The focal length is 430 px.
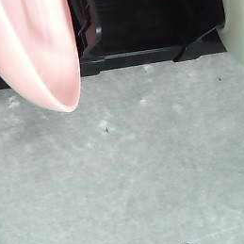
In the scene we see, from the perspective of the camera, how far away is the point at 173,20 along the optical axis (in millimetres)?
387

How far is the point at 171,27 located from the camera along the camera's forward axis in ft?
1.27

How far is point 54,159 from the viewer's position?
334 mm

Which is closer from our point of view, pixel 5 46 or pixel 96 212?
pixel 5 46

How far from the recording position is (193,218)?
374mm

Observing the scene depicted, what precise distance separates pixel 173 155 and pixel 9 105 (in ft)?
0.48

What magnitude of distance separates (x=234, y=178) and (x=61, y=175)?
0.538 feet

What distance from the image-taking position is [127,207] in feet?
1.15

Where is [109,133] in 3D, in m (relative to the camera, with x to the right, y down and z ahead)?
(-0.010, 0.009, 0.358)

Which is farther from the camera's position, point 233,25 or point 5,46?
point 233,25

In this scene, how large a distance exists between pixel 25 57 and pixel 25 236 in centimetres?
17.0

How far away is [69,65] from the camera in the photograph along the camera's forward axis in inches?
12.34

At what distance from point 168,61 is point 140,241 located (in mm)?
161

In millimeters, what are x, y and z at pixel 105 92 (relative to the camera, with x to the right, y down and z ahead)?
(-14, -25, 363)

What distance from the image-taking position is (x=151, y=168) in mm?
367

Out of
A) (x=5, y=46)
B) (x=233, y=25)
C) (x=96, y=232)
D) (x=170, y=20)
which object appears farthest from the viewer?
(x=170, y=20)

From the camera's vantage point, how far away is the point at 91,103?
0.36m

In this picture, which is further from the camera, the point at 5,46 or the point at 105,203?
the point at 105,203

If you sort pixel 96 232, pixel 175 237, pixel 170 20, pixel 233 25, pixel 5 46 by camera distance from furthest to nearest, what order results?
pixel 170 20
pixel 175 237
pixel 96 232
pixel 233 25
pixel 5 46

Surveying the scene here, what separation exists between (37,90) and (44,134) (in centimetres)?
12.9

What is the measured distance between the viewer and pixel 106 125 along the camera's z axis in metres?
0.36

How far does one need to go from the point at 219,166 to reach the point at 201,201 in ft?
0.12

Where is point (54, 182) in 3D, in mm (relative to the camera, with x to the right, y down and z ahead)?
(-53, 47, 331)
